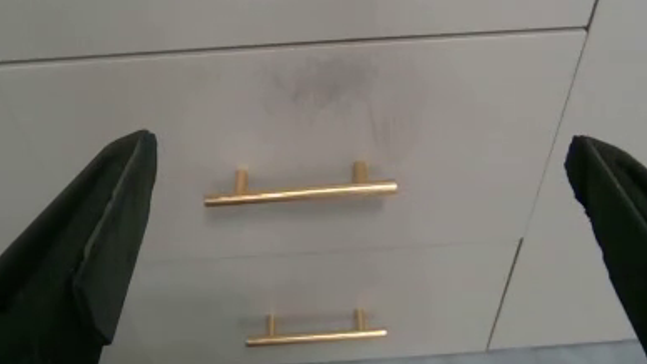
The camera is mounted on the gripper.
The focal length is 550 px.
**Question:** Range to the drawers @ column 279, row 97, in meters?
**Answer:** 0.42 meters

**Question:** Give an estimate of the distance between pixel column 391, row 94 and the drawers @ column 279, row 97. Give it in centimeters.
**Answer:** 9 centimeters

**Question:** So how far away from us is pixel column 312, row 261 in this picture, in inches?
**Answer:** 23 inches

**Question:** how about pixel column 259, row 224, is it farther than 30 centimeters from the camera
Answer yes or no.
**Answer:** yes

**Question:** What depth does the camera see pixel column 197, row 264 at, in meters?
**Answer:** 0.58 meters

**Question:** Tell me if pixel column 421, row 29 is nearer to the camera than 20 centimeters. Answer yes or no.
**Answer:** no

